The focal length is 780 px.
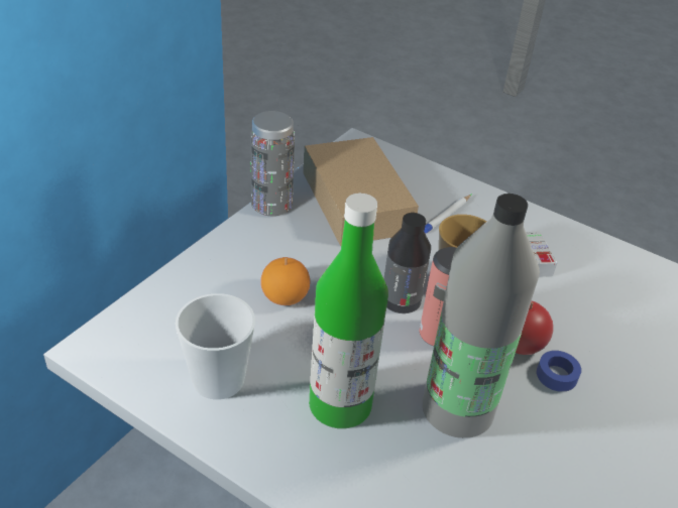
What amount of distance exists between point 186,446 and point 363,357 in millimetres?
228

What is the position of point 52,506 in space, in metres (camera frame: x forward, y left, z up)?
(1.653, 0.605, -0.535)

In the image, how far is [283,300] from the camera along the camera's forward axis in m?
1.021

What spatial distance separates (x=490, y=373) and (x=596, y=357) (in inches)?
10.01

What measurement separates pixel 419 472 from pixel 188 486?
979 millimetres

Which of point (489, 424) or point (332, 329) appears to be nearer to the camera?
point (332, 329)

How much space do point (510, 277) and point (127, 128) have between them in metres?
0.864

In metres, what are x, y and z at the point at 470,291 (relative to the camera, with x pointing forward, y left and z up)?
(0.766, -0.130, -0.037)

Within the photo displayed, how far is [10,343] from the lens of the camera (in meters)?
1.359

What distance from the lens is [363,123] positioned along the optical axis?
290.8 centimetres

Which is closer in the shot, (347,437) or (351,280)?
(351,280)

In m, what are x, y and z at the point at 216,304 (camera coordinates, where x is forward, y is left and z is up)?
(0.920, 0.145, -0.060)

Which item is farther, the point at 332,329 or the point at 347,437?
the point at 347,437

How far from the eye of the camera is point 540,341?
38.30 inches

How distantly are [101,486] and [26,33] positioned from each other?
100.5 centimetres

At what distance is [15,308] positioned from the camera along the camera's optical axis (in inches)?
52.52

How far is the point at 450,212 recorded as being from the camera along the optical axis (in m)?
1.219

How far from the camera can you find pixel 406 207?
1145mm

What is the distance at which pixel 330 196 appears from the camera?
115.8 centimetres

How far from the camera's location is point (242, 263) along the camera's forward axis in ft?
3.641

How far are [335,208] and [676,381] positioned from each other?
0.518 m
